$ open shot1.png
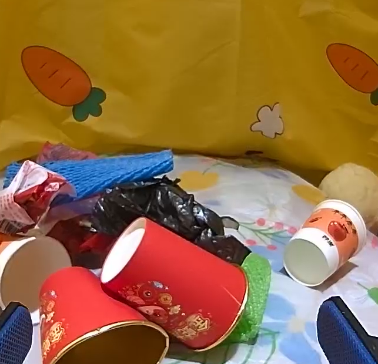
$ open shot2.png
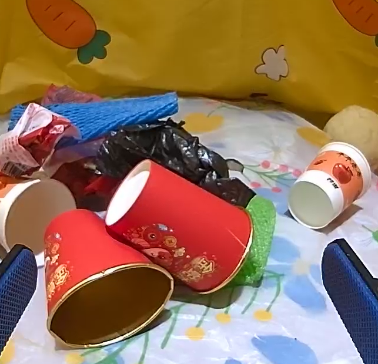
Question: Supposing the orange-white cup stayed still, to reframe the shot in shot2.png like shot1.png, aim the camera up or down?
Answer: up

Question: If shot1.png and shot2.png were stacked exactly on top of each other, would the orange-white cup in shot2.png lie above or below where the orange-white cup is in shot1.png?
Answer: above

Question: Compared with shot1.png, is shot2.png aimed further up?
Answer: no

